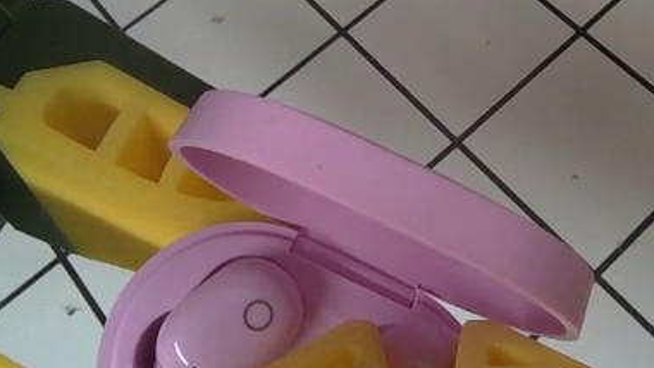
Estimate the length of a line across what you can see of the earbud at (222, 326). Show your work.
Real span: about 2.1 cm
Opposite edges: (155, 361), (297, 287)
Apparent span = sqrt((297 - 155)^2 + (361 - 287)^2) = 160 px
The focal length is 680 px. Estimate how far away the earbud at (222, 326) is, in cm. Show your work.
Depth = focal length * real span / apparent span = 680 * 2.1 / 160 = 8.9 cm
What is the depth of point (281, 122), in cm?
7.8
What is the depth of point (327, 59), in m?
0.403
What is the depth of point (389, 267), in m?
0.102
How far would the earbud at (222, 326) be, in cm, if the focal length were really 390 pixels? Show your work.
Depth = focal length * real span / apparent span = 390 * 2.1 / 160 = 5.1 cm
